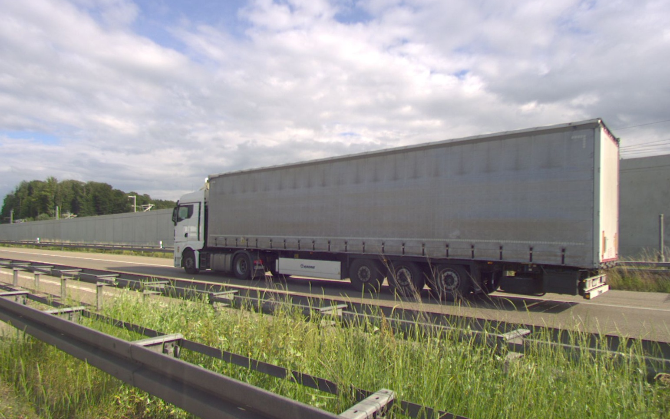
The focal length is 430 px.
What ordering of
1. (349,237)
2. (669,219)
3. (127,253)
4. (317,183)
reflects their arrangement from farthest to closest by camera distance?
(127,253), (317,183), (349,237), (669,219)

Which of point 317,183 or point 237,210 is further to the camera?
point 237,210

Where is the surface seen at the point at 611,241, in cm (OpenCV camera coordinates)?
(543, 62, 871)

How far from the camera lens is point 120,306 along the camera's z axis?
30.3 feet

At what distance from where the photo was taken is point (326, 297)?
1139 cm

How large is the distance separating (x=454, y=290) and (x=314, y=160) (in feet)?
18.9

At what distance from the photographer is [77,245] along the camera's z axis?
47779mm

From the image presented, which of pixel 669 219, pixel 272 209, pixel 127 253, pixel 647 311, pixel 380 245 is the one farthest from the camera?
pixel 127 253

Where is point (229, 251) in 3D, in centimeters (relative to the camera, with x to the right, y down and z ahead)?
(-406, 156, 1642)

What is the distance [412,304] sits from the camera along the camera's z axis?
34.8 feet

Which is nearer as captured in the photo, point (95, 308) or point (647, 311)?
point (95, 308)

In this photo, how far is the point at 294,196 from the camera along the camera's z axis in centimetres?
1430

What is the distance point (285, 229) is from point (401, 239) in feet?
14.6

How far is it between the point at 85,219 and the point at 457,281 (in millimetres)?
58057

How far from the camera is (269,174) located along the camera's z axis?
15.2 meters

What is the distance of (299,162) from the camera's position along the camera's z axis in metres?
14.2

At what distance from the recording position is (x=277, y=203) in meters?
14.8

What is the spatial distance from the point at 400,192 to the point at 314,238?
333 cm

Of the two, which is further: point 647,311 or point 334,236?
point 334,236

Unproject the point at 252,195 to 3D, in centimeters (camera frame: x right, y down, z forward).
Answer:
(-302, -48, 1565)

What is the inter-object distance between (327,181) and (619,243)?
7.70 metres

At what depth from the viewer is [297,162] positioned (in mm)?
14334

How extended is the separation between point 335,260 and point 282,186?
10.7 feet
